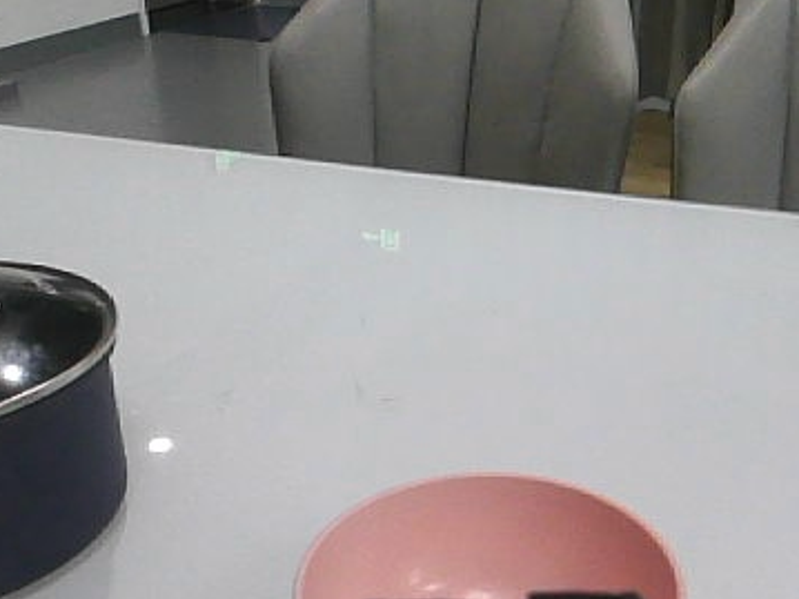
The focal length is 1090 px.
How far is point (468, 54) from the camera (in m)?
1.42
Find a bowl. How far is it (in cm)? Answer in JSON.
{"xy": [475, 539], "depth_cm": 44.1}
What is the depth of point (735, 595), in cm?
46.6
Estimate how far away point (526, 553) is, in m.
0.44
